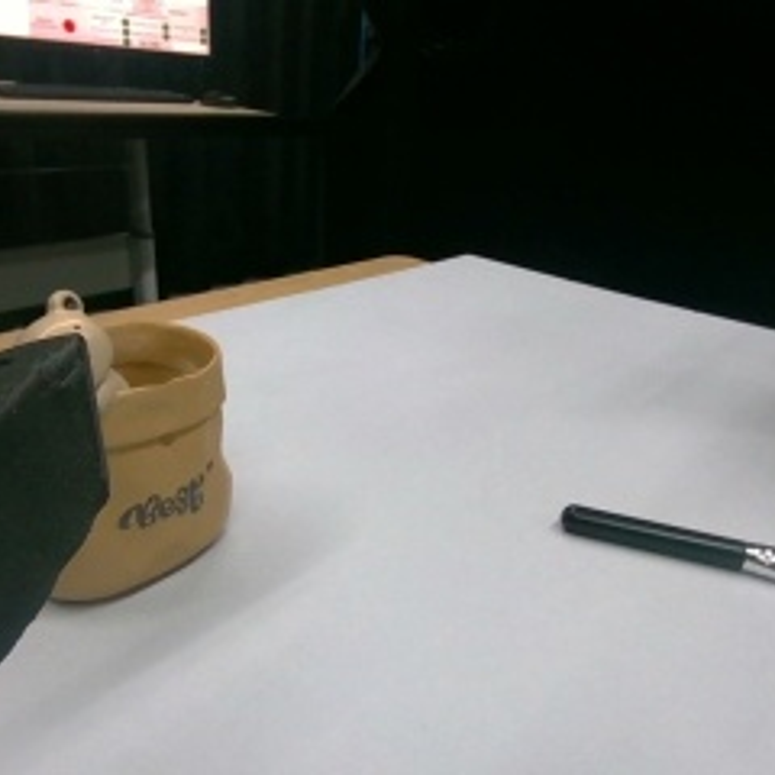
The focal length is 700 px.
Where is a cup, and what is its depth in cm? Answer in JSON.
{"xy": [140, 463], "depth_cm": 22.9}
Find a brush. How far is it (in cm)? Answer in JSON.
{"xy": [715, 547], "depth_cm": 28.6}
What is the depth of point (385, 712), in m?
0.21
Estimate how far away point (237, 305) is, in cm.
60.4
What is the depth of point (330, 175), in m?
1.53
